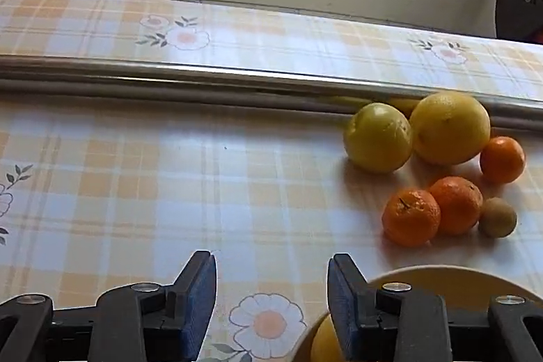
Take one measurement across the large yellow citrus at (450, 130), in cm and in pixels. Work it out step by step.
Real size ≈ 5.1 cm
Endpoints: (445, 91), (455, 164)
Apparent size = √((455 − 445)² + (164 − 91)²) = 74 px
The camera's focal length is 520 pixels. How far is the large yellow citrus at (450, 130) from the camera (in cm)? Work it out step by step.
Depth = focal length × real size / apparent size = 520 × 5.1 / 74 = 35.8 cm
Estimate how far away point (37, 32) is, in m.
0.41
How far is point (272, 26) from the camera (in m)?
0.48
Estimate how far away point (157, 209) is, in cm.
29.7
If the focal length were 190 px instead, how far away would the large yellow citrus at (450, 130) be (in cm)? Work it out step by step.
Depth = focal length × real size / apparent size = 190 × 5.1 / 74 = 13.1 cm
